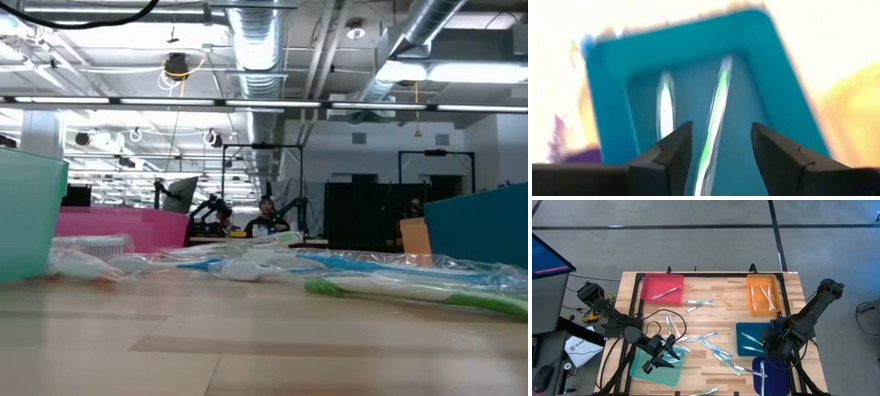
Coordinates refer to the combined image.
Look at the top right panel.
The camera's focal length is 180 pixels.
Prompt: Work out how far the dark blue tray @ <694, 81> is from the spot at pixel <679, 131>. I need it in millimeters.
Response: 139 mm.

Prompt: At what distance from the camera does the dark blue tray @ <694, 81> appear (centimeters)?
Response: 22.3 cm.

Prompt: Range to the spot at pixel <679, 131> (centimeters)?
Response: 8.9 cm.

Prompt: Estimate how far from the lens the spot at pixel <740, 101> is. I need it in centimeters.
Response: 22.2 cm.

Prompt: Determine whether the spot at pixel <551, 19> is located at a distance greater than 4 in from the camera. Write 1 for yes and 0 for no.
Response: 1

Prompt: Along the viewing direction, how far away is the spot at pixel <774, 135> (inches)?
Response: 3.4 in.

